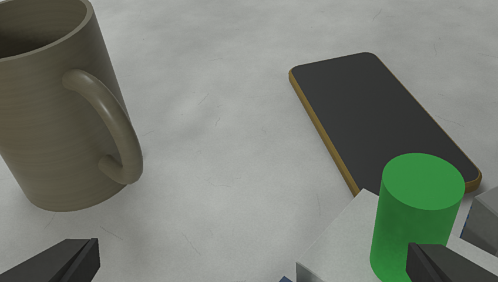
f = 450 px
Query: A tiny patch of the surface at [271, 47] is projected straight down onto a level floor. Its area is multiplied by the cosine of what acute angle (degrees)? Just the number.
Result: 0
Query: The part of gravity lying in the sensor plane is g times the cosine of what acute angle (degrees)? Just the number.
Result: 41
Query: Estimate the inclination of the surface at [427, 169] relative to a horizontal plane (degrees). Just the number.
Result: 0
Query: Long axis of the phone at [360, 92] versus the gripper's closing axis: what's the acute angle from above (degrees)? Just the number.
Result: 76
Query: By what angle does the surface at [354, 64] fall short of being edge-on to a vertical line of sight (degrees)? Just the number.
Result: 90
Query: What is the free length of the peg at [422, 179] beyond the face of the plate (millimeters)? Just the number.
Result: 48
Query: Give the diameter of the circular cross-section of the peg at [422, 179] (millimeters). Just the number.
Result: 26
